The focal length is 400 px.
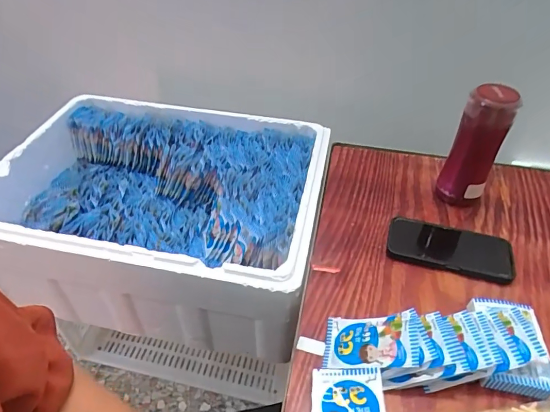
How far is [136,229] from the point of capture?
76.0cm

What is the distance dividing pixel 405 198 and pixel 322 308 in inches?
10.77

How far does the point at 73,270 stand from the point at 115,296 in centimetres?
7.6

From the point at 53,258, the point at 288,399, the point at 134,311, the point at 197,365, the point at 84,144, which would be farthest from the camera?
the point at 197,365

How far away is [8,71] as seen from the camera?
92.4cm

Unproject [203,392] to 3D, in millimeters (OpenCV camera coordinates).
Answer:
(-188, 493, 1048)

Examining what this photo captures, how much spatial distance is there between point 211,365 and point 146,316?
0.51m

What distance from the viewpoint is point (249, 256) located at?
636 mm

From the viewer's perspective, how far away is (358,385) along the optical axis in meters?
0.42

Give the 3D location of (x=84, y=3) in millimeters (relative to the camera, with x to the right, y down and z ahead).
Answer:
(-332, -353, 688)

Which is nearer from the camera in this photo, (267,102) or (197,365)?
(267,102)

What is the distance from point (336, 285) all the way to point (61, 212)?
54.6 cm

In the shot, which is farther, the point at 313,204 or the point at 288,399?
the point at 313,204

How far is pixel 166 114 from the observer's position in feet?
2.79

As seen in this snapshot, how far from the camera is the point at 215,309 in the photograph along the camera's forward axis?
1.942 ft

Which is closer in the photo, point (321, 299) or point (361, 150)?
point (321, 299)

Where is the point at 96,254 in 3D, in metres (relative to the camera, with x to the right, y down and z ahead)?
(-0.254, 0.069, 0.562)

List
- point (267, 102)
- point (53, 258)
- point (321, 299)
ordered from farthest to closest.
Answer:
point (267, 102) > point (53, 258) > point (321, 299)

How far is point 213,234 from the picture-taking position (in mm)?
689

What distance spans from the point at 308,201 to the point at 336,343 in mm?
242

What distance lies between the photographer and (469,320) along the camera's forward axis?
1.487 feet

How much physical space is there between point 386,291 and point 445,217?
18.2 cm

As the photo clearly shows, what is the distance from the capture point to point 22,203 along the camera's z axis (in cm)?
74.2
